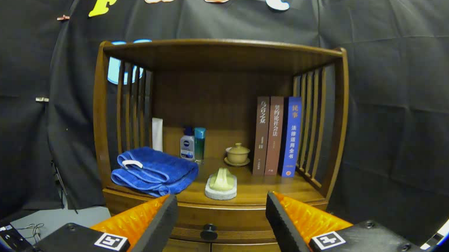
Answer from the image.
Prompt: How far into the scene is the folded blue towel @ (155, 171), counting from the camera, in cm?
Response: 41.9 centimetres

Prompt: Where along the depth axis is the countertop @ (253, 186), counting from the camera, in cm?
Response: 48.1 centimetres

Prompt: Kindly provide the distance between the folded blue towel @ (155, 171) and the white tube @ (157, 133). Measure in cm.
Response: 24.5 centimetres

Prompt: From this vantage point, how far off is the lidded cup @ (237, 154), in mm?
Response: 619 millimetres

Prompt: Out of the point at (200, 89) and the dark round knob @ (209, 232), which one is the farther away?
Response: the point at (200, 89)

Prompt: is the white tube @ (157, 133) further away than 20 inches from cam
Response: yes

